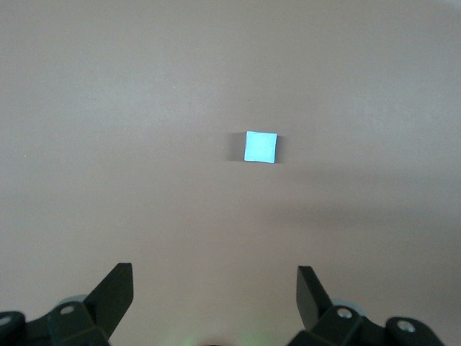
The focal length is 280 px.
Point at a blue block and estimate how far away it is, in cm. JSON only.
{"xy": [260, 149], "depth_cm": 57.2}
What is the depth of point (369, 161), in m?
0.632
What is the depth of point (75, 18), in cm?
60.1
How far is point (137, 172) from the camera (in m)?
0.648
